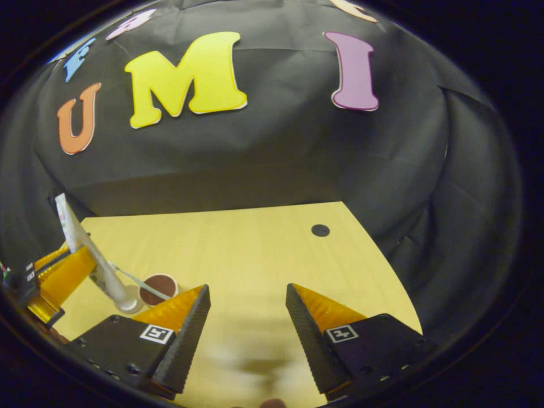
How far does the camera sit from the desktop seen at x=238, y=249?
0.44 metres from the camera.
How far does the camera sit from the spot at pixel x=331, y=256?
0.41 metres from the camera.
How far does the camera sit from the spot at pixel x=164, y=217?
0.57 metres from the camera.
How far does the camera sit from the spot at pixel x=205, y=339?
0.22 metres from the camera.
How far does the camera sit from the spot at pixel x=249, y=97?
0.39 metres from the camera.
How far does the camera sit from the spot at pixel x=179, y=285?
0.33 metres from the camera.
